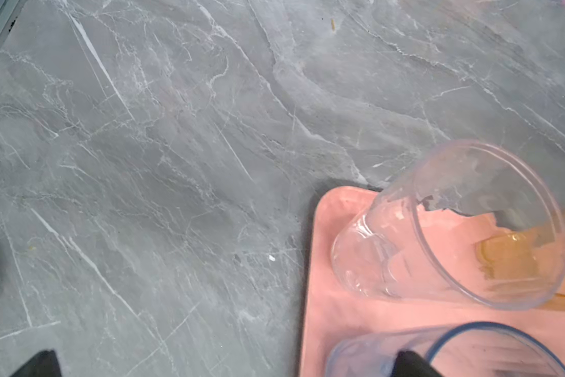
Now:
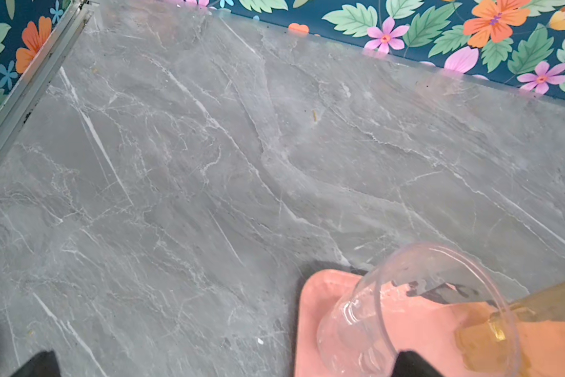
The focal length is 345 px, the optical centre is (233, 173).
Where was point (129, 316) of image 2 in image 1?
[135, 232]
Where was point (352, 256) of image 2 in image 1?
[370, 174]
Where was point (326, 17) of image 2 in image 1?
out of view
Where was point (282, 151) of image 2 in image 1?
[296, 62]
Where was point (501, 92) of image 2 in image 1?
[542, 0]
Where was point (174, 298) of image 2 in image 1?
[181, 214]
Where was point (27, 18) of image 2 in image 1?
out of view
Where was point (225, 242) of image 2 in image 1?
[235, 159]
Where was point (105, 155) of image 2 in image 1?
[101, 66]
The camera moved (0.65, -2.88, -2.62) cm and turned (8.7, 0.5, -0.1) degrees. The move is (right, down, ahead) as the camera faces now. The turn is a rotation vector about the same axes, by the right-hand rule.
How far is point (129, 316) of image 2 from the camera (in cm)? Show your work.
Match in image 1: (135, 232)
Lens distortion: small, but non-square pixels can throw off triangulation
Estimated depth: about 30.5 cm
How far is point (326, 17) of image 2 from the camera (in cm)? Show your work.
Match in image 1: out of view, so can't triangulate
Estimated depth: about 51.9 cm
